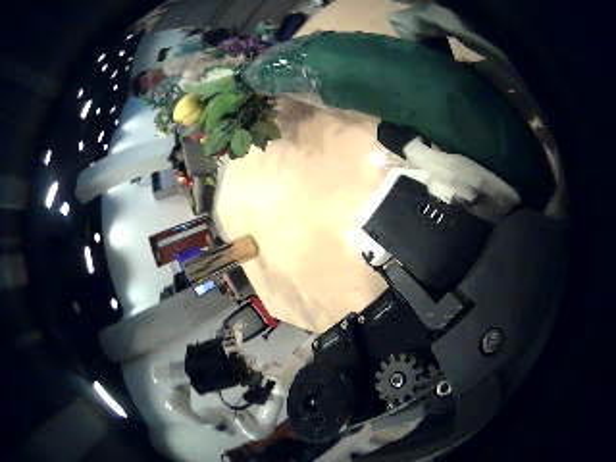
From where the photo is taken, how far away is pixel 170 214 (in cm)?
312.6

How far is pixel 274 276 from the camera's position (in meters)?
0.555

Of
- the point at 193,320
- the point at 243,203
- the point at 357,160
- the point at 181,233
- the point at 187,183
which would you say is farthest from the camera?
the point at 181,233

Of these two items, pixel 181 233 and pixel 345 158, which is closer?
pixel 345 158

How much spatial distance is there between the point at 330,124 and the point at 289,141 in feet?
0.351

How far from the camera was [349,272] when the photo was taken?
29.7 centimetres

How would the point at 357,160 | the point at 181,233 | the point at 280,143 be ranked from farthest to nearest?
the point at 181,233, the point at 280,143, the point at 357,160

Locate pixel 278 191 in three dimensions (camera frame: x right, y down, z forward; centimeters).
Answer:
(-6.6, -9.4, 37.5)

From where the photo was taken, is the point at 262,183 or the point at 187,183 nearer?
the point at 262,183

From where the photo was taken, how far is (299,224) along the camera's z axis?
0.359 metres

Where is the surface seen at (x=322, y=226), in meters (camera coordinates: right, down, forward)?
(0.041, -0.002, 0.310)

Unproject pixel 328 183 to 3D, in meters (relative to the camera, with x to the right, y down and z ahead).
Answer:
(0.047, -0.082, 0.268)

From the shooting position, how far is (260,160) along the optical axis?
386 mm

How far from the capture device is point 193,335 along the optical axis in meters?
1.635

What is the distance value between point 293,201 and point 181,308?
282.3cm

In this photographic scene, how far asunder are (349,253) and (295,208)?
0.162 meters

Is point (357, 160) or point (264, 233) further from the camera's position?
point (264, 233)

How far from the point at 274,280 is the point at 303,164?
458mm

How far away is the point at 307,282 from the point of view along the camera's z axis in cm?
41.3

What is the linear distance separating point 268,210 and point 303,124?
259 mm

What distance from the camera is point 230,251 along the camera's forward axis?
0.494m

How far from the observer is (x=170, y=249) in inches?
117.24

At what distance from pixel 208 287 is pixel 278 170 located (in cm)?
232.3
